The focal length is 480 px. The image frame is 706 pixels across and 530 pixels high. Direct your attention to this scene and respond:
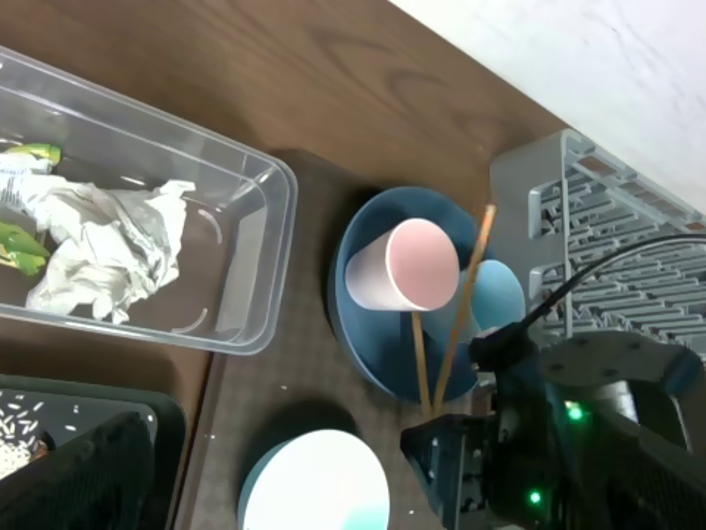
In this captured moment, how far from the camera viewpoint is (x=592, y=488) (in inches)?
3.27

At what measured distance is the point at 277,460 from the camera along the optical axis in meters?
0.351

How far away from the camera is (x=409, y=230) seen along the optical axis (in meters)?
0.390

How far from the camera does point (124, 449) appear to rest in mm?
86

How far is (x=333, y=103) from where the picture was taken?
48.5 cm

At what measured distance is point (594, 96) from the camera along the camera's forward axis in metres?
0.661

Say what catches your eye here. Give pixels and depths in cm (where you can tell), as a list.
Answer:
- blue plate [356, 346]
- chopsticks [465, 301]: 41.0 cm
- pink cup [400, 268]: 37.7 cm

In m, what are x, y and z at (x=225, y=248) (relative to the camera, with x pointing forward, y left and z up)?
(0.392, 0.104, 0.014)

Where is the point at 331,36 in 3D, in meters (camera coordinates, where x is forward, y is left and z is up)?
(0.501, 0.022, 0.240)

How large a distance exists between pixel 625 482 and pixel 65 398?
13.27 inches

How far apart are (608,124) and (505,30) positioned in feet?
0.833

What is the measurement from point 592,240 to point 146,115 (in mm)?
564

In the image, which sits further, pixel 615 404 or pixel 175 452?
pixel 175 452

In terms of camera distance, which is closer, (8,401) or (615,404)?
(615,404)

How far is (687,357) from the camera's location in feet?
0.659

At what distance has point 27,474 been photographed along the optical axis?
68mm

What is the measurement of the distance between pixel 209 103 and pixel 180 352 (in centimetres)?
21.1

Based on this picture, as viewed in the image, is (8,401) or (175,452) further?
(175,452)
